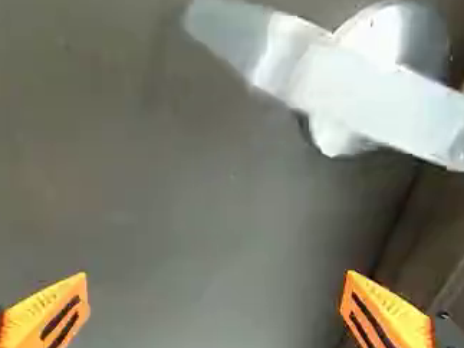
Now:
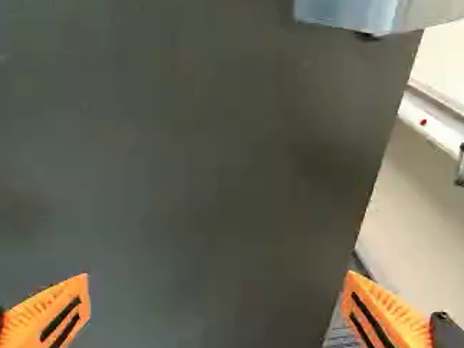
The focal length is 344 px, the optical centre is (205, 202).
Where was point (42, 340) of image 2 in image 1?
on the gripper
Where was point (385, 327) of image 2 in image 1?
on the gripper
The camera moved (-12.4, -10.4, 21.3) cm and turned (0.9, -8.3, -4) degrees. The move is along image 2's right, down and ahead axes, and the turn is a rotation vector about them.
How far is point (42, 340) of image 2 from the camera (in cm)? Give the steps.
Same point in image 1: it moves with the camera, so can't triangulate
Depth ≈ 14.5 cm
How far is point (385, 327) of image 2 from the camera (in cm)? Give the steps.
Same point in image 1: it moves with the camera, so can't triangulate
Depth ≈ 14.2 cm
